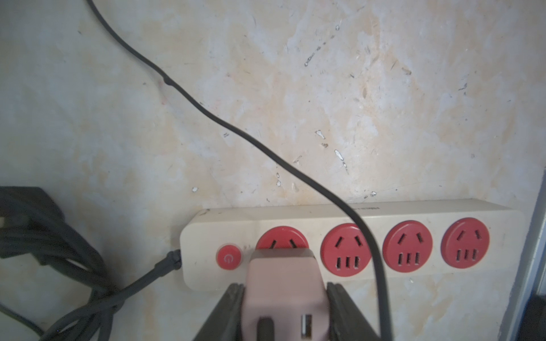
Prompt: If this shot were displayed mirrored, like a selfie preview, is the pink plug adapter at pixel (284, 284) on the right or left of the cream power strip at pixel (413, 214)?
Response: right

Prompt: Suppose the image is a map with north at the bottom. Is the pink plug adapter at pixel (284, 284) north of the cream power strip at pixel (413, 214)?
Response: yes

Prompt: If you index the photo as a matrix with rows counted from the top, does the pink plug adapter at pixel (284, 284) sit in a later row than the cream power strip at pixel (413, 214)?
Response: yes

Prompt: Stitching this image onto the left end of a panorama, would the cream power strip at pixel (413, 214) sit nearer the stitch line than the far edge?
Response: yes

